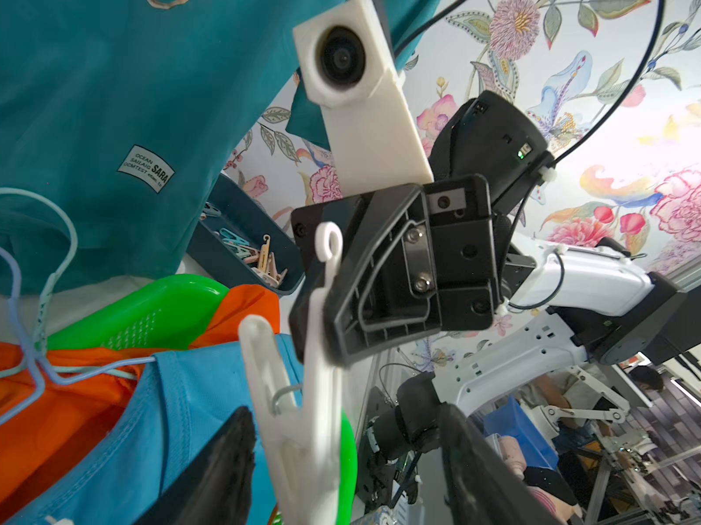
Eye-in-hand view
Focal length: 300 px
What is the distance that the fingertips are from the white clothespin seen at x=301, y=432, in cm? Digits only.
3.1
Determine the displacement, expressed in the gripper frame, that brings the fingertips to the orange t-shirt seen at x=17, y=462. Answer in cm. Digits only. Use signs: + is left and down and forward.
[18.0, 7.8, 3.3]
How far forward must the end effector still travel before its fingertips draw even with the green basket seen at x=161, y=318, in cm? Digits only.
15.6
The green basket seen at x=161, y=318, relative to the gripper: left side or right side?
left
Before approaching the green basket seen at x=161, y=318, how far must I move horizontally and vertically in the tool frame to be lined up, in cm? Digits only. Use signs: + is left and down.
[17.2, 8.2]
